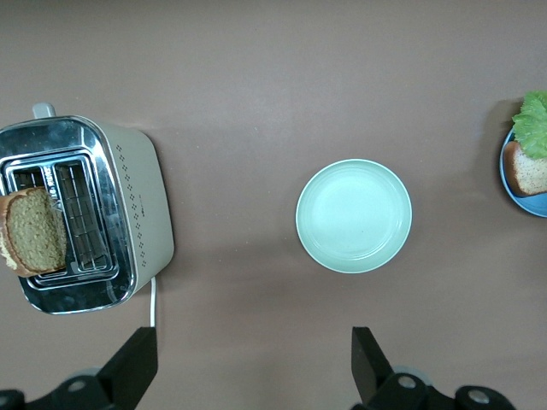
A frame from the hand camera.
the toaster @ column 140, row 197 in-plane gripper correction (cm; use signs: + is left and up)	[18.2, 5.1]
